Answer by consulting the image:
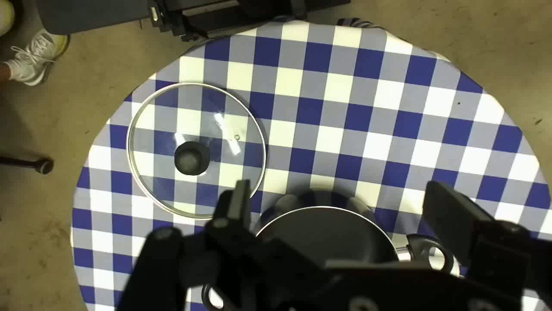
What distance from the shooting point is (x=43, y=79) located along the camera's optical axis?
1.28m

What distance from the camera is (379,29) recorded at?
19.20 inches

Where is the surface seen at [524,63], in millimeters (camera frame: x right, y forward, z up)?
(880, 1123, 326)

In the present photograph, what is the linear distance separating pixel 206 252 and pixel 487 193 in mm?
576

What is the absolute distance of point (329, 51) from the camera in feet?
1.63

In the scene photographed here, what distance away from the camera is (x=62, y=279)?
1.58m

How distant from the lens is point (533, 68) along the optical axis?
44.29 inches

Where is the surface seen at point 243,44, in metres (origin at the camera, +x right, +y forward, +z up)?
(-0.052, 0.504, 0.178)

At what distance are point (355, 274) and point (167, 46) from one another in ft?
4.32

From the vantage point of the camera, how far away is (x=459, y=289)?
81 mm

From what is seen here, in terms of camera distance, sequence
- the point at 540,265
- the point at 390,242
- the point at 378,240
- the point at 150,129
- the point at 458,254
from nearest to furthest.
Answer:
the point at 540,265 < the point at 458,254 < the point at 390,242 < the point at 378,240 < the point at 150,129

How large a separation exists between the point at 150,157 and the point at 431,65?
1.623ft

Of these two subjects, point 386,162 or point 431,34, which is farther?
point 431,34

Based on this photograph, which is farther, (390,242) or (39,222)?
(39,222)

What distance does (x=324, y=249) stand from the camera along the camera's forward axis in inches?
22.10

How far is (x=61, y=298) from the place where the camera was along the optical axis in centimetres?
161.0

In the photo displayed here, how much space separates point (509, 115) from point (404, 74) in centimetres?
94.2

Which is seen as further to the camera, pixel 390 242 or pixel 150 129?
pixel 150 129

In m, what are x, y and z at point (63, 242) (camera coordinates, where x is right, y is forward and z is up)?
(-1.017, 1.515, -0.417)

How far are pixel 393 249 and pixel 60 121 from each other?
144.2 cm

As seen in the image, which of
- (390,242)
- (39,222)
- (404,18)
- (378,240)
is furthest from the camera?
(39,222)

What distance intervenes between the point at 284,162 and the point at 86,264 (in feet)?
1.51

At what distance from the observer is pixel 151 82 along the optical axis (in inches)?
20.97
